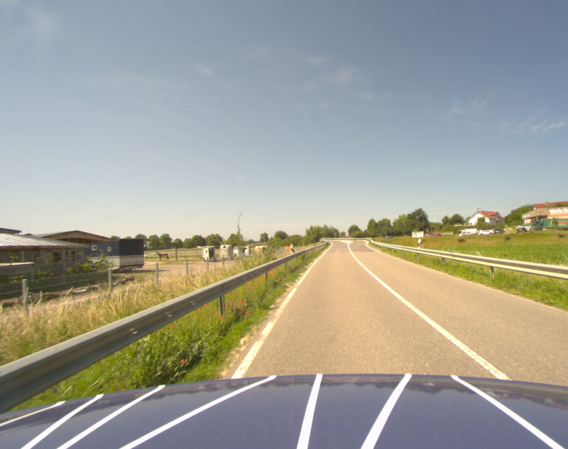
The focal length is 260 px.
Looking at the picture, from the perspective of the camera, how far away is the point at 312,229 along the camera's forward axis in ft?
187

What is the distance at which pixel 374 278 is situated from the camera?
10179 mm

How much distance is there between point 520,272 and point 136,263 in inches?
1315

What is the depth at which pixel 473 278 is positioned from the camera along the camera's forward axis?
8516mm

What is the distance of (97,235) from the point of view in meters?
43.8

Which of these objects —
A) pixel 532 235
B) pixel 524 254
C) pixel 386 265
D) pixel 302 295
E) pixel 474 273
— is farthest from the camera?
pixel 532 235

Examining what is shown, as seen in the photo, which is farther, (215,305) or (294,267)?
(294,267)

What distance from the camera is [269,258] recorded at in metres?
19.0

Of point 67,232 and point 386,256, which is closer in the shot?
point 386,256

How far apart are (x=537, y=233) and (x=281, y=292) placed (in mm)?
77935

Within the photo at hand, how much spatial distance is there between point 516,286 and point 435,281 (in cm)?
254

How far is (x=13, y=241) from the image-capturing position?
697 inches

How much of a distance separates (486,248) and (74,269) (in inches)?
2456

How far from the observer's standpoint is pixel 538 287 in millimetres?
6950

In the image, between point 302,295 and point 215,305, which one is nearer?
point 215,305

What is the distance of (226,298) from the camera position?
223 inches

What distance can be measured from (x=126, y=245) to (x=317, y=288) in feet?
91.2

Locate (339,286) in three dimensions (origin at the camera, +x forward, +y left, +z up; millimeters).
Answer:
(8904, -2008, -2156)

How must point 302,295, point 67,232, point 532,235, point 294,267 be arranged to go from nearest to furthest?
point 302,295, point 294,267, point 67,232, point 532,235

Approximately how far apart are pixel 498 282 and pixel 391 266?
6939 millimetres

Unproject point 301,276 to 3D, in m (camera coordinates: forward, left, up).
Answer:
(11.73, -0.90, -2.37)

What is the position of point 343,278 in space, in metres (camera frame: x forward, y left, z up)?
(10.71, -2.57, -2.25)

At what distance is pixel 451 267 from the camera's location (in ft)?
40.4
